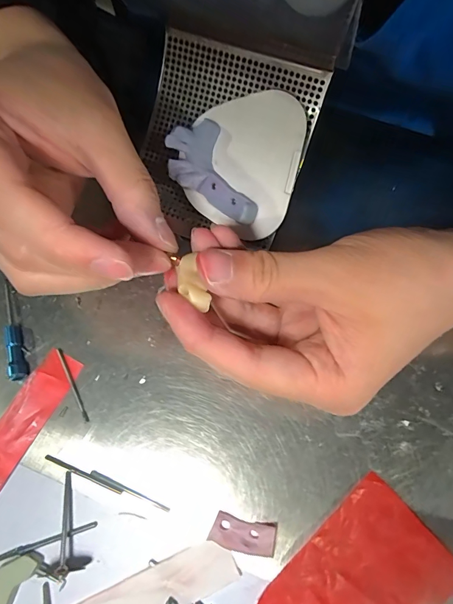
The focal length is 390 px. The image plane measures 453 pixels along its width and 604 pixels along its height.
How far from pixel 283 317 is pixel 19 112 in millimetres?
141

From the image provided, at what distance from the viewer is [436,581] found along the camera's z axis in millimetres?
179

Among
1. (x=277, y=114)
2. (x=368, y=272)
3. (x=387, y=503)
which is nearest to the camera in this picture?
(x=368, y=272)

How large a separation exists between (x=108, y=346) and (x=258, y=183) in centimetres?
12.6

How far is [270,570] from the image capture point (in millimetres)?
182

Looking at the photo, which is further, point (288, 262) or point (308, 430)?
point (308, 430)

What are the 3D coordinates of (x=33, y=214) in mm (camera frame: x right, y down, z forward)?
(-62, -28, 125)

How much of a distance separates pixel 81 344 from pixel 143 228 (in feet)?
0.316

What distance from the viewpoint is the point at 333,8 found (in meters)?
0.200

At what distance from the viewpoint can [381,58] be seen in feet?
0.695

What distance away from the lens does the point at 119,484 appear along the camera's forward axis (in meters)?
0.194

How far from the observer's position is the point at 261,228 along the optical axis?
0.222 meters

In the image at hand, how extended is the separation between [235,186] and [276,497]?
6.65 inches

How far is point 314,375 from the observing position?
0.517 feet

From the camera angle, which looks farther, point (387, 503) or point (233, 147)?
point (233, 147)

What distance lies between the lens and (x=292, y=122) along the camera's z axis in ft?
0.695

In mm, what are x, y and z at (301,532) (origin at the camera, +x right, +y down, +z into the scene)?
(36, 111, 187)

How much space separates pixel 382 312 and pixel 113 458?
0.148 metres

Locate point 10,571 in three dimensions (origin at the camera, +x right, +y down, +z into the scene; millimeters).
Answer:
(-100, 124, 178)

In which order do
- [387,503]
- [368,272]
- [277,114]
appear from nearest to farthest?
[368,272] → [387,503] → [277,114]

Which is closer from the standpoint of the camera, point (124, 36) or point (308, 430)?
point (308, 430)

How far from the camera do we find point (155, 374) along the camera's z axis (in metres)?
0.213

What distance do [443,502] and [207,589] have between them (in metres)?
0.121
